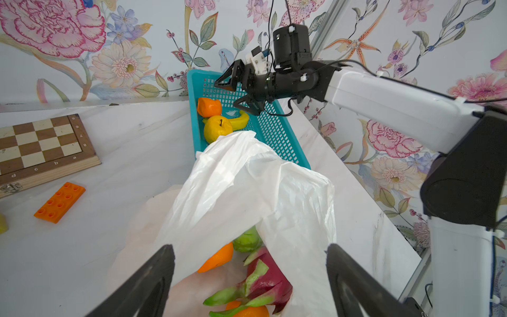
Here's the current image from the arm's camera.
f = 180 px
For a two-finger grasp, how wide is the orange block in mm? 37 millimeters.
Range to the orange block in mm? 309 millimeters.
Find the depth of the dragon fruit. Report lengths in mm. 273 millimeters.
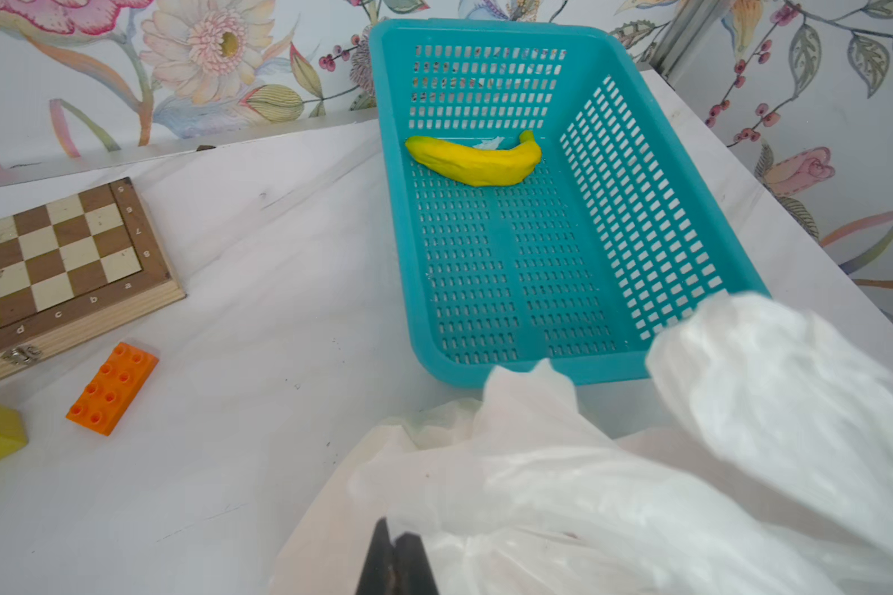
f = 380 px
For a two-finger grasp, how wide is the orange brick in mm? 36 millimeters.
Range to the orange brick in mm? 294 millimeters.
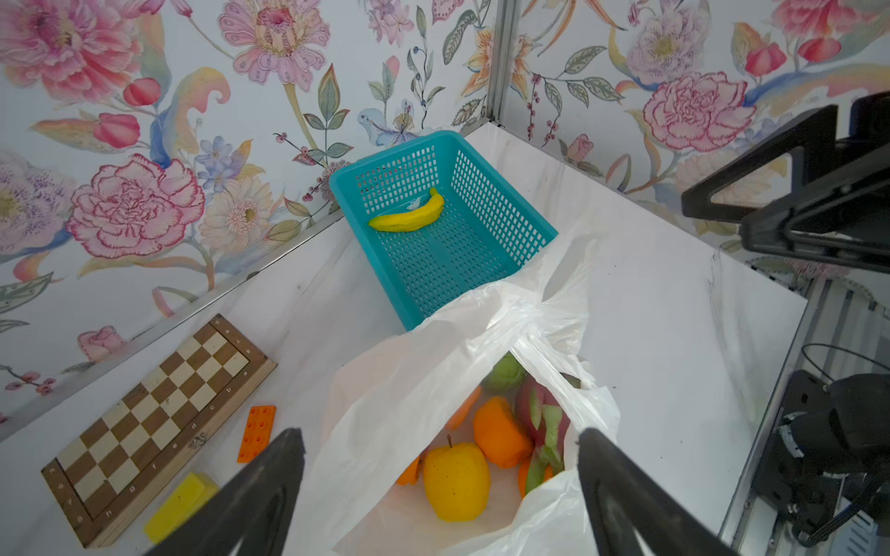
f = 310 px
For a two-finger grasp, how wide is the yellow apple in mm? 75 millimeters.
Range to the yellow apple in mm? 330 millimeters.
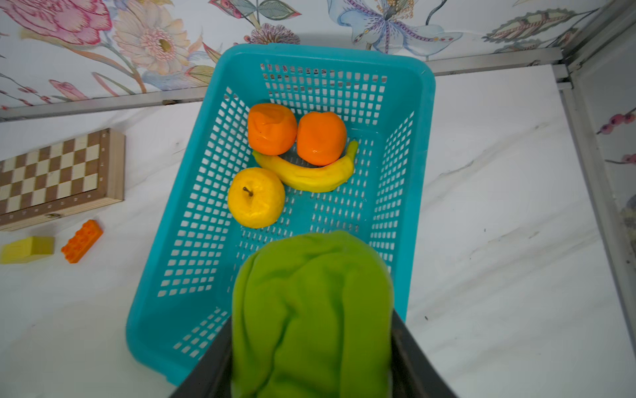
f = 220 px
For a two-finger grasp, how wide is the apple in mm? 72 millimeters.
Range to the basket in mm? 220 millimeters.
